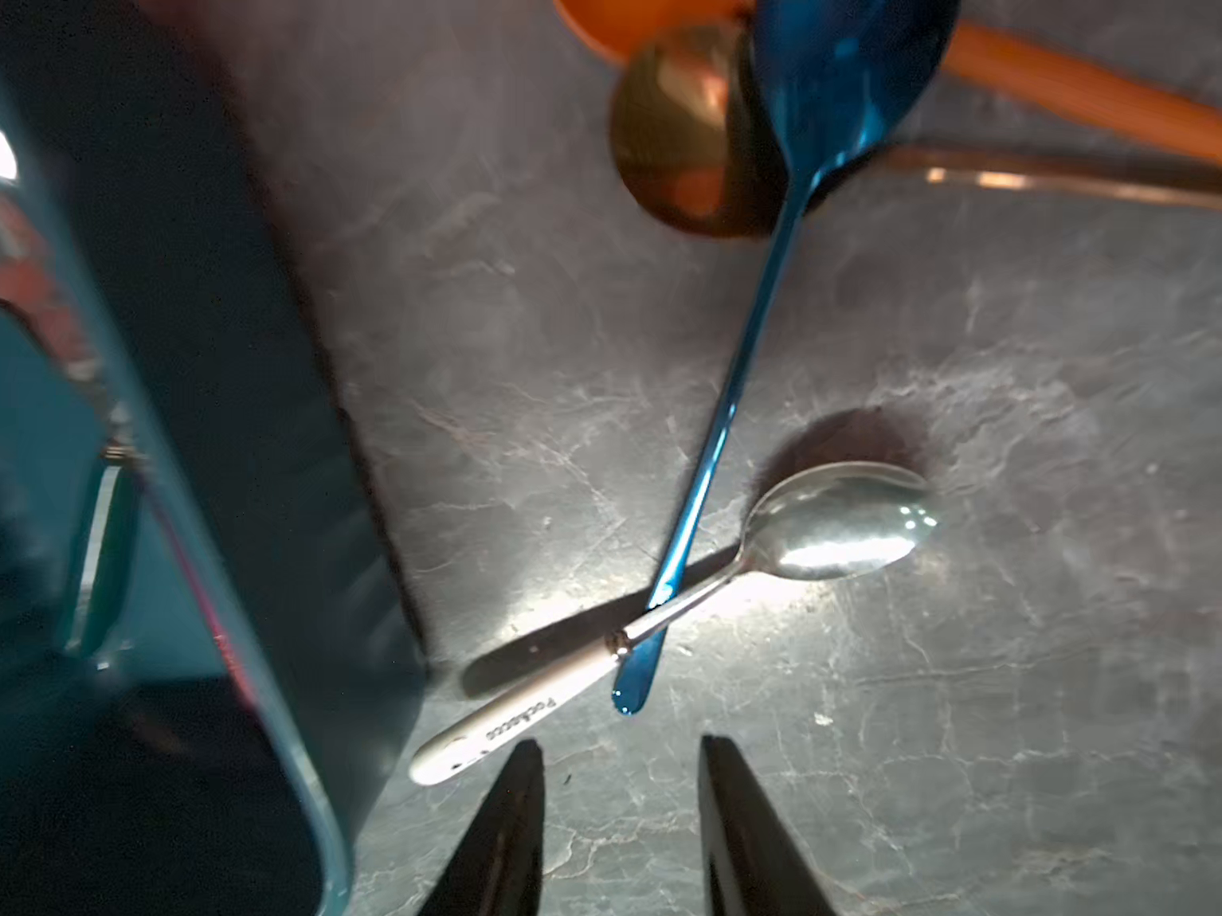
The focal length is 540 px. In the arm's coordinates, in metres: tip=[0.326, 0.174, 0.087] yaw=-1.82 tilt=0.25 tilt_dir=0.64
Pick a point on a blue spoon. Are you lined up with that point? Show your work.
Blue spoon: pixel (844, 57)
Going straight down, the gripper lands at: (671, 565)
Error right in the image: about 0.034 m
Error up in the image: about 0.121 m
Image right, in the arm's axes = (cos(yaw), sin(yaw)) = (cos(-1.82), sin(-1.82)) = (-0.247, -0.969)
Image up, in the arm's axes = (-sin(yaw), cos(yaw)) = (0.969, -0.247)
Move = error right * image right + error up * image up = 0.034 * (-0.247, -0.969) + 0.121 * (0.969, -0.247) = (0.109, -0.063) m
Target = tip + move = (0.326, 0.174) + (0.109, -0.063) = (0.435, 0.111) m
Distance to move = sqrt(0.109^2 + (-0.063)^2) = 0.126 m
Lined up (within 0.02 m)? 0.126 >= 0.02, so no
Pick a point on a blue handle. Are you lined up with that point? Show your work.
Blue handle: pixel (637, 671)
Going straight down, the gripper lands at: (671, 565)
Error right in the image: about -0.010 m
Error up in the image: about -0.035 m
Image right, in the arm's axes = (cos(yaw), sin(yaw)) = (cos(-1.82), sin(-1.82)) = (-0.247, -0.969)
Image up, in the arm's axes = (-sin(yaw), cos(yaw)) = (0.969, -0.247)
Move = error right * image right + error up * image up = -0.010 * (-0.247, -0.969) + (-0.035) * (0.969, -0.247) = (-0.031, 0.018) m
Target = tip + move = (0.326, 0.174) + (-0.031, 0.018) = (0.295, 0.192) m
Distance to move = sqrt((-0.031)^2 + 0.018^2) = 0.036 m
Lined up (within 0.02 m)? 0.036 >= 0.02, so no
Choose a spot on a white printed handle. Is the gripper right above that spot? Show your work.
White printed handle: pixel (530, 702)
Going straight down, the gripper lands at: (671, 565)
Error right in the image: about -0.045 m
Error up in the image: about -0.047 m
Image right, in the arm's axes = (cos(yaw), sin(yaw)) = (cos(-1.82), sin(-1.82)) = (-0.247, -0.969)
Image up, in the arm's axes = (-sin(yaw), cos(yaw)) = (0.969, -0.247)
Move = error right * image right + error up * image up = -0.045 * (-0.247, -0.969) + (-0.047) * (0.969, -0.247) = (-0.034, 0.055) m
Target = tip + move = (0.326, 0.174) + (-0.034, 0.055) = (0.292, 0.229) m
Distance to move = sqrt((-0.034)^2 + 0.055^2) = 0.065 m
Lined up (within 0.02 m)? 0.065 >= 0.02, so no
